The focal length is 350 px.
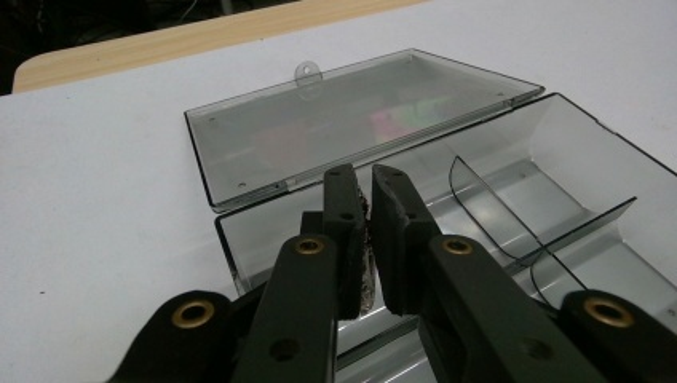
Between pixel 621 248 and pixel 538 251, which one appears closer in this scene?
pixel 538 251

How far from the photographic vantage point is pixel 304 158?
0.207 m

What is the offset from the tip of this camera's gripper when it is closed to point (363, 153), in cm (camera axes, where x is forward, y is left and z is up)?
(4.6, -0.1, 1.9)

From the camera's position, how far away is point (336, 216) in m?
0.086

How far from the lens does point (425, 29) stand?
312mm

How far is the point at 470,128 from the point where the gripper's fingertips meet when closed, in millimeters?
89

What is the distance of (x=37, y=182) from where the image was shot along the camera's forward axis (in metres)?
0.203

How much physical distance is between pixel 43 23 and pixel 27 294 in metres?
1.782

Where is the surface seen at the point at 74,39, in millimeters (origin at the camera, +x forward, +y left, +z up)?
(1496, 1152, 666)

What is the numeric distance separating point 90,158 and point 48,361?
12.1 centimetres

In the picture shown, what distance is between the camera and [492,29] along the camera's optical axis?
31.1cm

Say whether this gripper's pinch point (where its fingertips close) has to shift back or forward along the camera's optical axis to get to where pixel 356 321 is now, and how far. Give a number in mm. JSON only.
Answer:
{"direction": "forward", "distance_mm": 39}

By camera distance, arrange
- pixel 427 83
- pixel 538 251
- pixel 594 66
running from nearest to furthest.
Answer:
pixel 538 251, pixel 427 83, pixel 594 66

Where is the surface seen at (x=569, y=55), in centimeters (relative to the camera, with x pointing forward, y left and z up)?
(28.6, -19.2, 11.4)

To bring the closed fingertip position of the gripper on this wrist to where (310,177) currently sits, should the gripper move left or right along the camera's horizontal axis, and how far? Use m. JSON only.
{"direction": "left", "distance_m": 0.022}

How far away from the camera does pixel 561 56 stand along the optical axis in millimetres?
285

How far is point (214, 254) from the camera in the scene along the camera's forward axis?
6.92 inches

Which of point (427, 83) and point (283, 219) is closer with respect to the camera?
point (283, 219)

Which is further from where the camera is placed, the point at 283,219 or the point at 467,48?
the point at 467,48

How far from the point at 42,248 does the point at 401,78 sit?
0.245 meters

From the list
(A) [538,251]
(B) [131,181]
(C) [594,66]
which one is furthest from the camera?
(C) [594,66]

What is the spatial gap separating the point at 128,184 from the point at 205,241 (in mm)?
67

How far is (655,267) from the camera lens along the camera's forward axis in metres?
0.169

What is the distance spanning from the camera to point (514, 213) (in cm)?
18.9

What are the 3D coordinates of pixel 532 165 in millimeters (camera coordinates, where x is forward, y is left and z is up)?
(210, -118, 16)

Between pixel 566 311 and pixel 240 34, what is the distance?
0.358m
